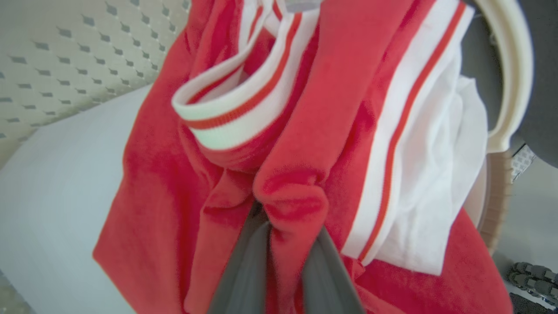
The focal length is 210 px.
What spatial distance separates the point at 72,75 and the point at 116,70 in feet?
0.09

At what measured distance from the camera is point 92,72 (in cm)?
13.7

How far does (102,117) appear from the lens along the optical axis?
14.6 cm

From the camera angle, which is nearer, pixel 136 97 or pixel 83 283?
pixel 83 283

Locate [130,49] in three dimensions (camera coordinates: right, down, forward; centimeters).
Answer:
(-10.0, -7.9, 14.1)

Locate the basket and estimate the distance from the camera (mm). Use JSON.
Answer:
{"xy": [65, 56], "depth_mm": 116}

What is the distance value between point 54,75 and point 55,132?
40mm

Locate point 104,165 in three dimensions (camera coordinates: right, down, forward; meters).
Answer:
(-0.118, -0.001, 0.141)

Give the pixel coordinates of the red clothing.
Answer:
(165, 175)

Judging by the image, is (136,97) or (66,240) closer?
(66,240)

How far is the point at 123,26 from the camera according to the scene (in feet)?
0.40

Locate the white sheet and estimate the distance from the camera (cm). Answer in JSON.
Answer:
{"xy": [56, 196], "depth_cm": 12.8}

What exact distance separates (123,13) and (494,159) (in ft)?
0.73

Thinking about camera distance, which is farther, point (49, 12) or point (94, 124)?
point (94, 124)

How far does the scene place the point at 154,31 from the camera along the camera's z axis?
0.14 m

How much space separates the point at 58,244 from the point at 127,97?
0.10m

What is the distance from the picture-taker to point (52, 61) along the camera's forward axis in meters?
0.11

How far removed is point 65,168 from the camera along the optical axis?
0.13 m

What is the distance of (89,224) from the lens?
0.427ft

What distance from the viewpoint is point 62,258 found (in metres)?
0.12
